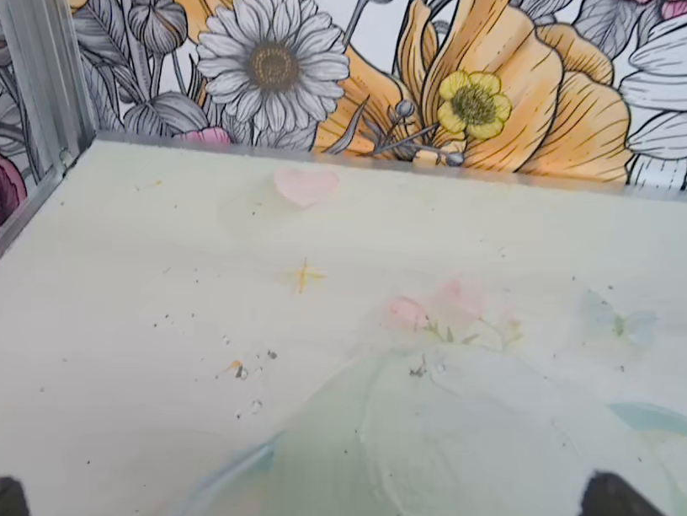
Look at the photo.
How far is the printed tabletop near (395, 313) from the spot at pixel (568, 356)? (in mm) 100 mm
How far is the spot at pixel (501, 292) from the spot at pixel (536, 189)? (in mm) 121 mm
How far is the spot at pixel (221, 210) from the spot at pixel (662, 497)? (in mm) 302 mm
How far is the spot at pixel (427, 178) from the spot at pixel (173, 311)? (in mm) 222 mm
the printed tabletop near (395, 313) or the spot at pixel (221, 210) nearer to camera The printed tabletop near (395, 313)
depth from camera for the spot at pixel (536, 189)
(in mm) 455 mm
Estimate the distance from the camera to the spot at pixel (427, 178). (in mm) 457 mm
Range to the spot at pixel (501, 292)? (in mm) 373 mm
